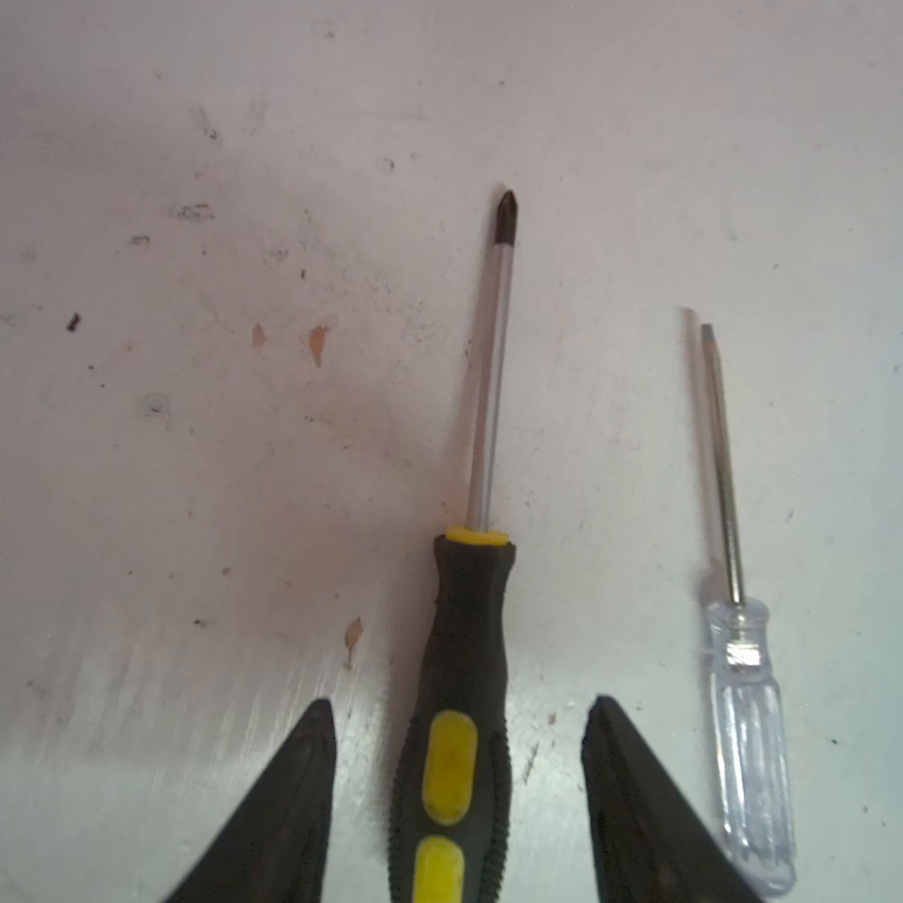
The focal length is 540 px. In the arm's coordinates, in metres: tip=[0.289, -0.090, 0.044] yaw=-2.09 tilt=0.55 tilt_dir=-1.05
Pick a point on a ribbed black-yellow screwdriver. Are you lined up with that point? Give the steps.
Ribbed black-yellow screwdriver: pixel (468, 607)
Where the gripper would land: (420, 683)
Gap right in the picture ≈ 0.010 m
Gap up in the picture ≈ 0.015 m
Picture right, in the arm's axes = (cos(yaw), sin(yaw)) = (cos(-2.09), sin(-2.09)) = (-0.496, -0.868)
Picture up, in the arm's axes = (-sin(yaw), cos(yaw)) = (0.868, -0.496)
Move = gap right · picture right + gap up · picture up = 0.010 · (-0.496, -0.868) + 0.015 · (0.868, -0.496) = (0.008, -0.016) m
Goal = tip + move = (0.289, -0.090) + (0.008, -0.016) = (0.297, -0.106) m
Distance to move = √(0.008² + (-0.016)²) = 0.018 m
Lined up (within 0.02 m)? 0.018 < 0.02, so yes
